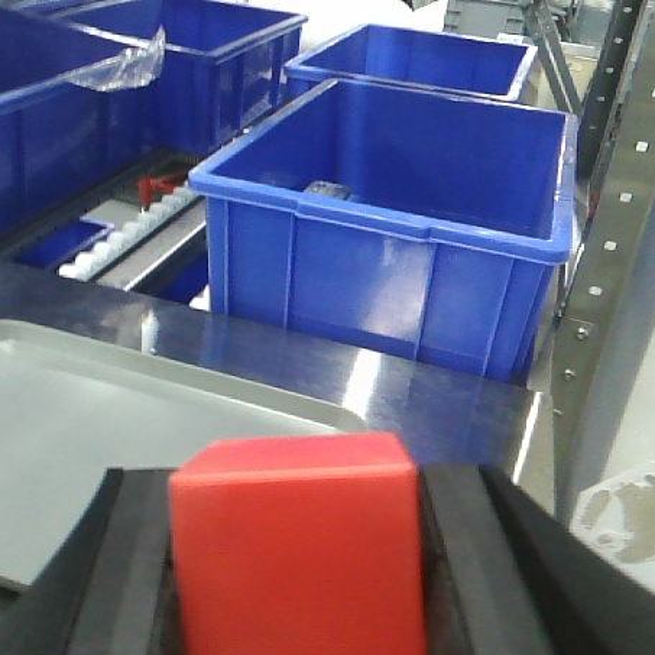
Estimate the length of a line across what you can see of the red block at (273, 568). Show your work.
True span ≈ 3.3 cm
Edges: (175, 573), (422, 561)
Apparent span = √((422 − 175)² + (573 − 561)²) = 247 px
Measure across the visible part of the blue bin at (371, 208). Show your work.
True span ≈ 36.2 cm
Edges: (196, 167), (568, 255)
Apparent span = √((568 − 196)² + (255 − 167)²) = 382 px
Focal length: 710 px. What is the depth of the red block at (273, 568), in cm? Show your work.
Depth = focal length × true span ÷ apparent span = 710 × 3.3 ÷ 247 = 9.5 cm
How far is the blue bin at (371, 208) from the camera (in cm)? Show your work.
Depth = focal length × true span ÷ apparent span = 710 × 36.2 ÷ 382 = 67.3 cm
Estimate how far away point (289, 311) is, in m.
0.751
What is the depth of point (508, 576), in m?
0.087
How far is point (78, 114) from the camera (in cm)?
99.3
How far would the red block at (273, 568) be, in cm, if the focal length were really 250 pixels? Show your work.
Depth = focal length × true span ÷ apparent span = 250 × 3.3 ÷ 247 = 3.3 cm
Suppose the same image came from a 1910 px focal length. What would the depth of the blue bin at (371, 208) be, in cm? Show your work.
Depth = focal length × true span ÷ apparent span = 1910 × 36.2 ÷ 382 = 181.0 cm
